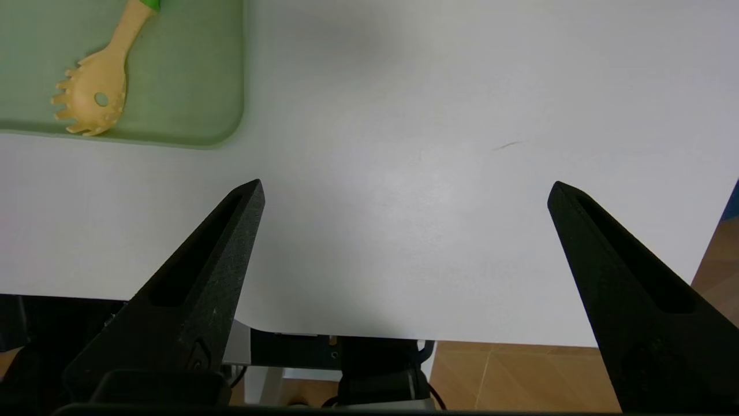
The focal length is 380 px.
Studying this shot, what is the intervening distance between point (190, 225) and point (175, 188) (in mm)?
32

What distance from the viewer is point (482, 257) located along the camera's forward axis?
32.7 cm

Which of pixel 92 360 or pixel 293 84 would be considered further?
pixel 293 84

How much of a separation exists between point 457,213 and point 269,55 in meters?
0.19

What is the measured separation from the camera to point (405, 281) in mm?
330

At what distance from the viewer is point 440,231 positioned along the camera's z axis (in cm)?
31.6

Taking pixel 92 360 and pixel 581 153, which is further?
pixel 581 153

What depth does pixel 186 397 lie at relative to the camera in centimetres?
5.5

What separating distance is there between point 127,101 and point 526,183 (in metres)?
0.31

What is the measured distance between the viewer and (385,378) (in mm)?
338

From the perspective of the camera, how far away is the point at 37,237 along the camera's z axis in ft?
0.98

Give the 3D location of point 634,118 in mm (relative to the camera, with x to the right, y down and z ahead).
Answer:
(206, -72, 292)

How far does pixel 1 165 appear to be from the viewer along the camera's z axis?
0.28m

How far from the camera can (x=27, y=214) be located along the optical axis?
29.3 cm

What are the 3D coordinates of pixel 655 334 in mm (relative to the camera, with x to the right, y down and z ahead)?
(54, 23, 70)

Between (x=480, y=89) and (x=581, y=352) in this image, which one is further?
(x=581, y=352)

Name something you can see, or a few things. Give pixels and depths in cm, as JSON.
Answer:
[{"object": "spoon", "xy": [95, 92], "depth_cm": 25.9}]

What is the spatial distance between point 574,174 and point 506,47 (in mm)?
118
